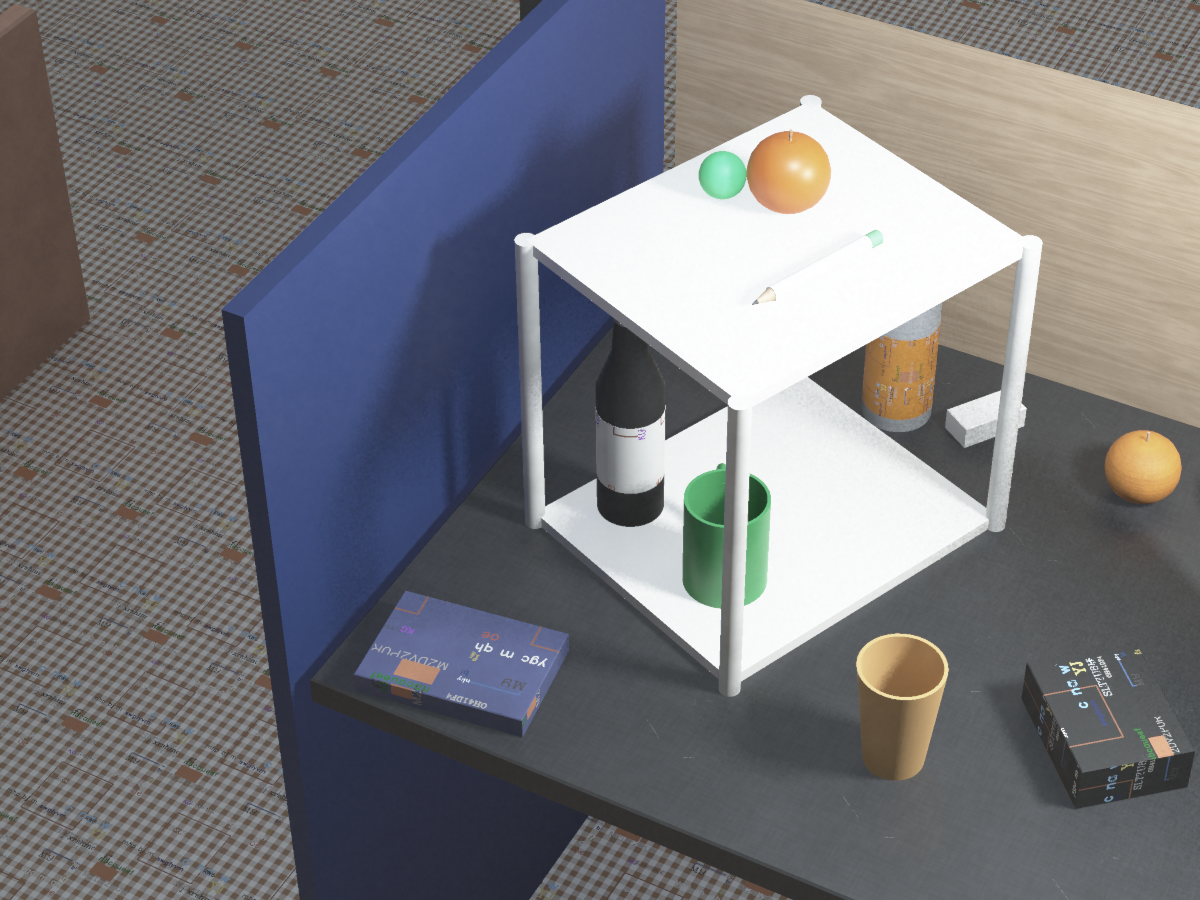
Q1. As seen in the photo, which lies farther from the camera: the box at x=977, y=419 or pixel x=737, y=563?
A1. box at x=977, y=419

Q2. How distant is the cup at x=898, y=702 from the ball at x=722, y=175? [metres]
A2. 0.45

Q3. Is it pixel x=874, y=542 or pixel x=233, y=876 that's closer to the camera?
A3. pixel x=874, y=542

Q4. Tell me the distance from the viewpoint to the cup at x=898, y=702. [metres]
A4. 2.02

